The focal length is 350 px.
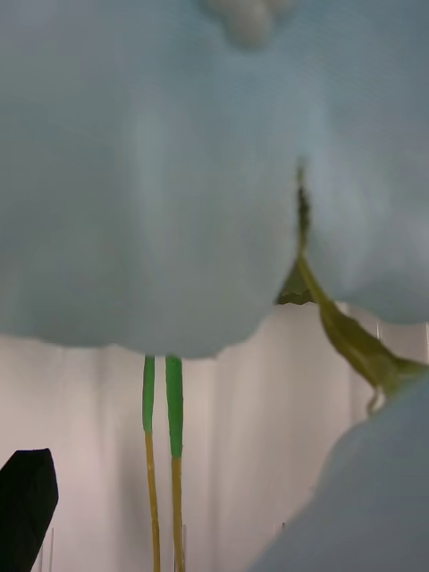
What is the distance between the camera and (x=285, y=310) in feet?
0.60

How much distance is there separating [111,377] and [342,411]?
118mm

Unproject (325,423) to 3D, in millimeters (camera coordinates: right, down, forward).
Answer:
(57, 69, 176)

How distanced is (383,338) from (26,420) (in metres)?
0.19

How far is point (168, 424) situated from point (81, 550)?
0.07 metres

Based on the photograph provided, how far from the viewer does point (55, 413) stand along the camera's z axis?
16.6 centimetres

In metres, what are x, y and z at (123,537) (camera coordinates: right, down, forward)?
(-0.041, 0.118, 0.162)

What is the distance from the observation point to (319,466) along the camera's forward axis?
0.569ft

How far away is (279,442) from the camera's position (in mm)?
172

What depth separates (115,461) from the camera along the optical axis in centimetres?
16.6

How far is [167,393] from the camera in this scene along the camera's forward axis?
6.80 inches

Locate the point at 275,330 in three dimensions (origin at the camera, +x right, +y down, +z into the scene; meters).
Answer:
(0.032, 0.022, 0.179)

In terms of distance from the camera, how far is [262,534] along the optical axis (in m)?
0.17

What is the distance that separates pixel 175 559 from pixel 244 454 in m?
0.06

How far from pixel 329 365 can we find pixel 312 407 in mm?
23

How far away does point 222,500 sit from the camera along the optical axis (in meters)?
0.17

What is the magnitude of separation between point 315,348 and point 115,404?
0.10 m

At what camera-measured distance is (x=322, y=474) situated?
17.3 cm
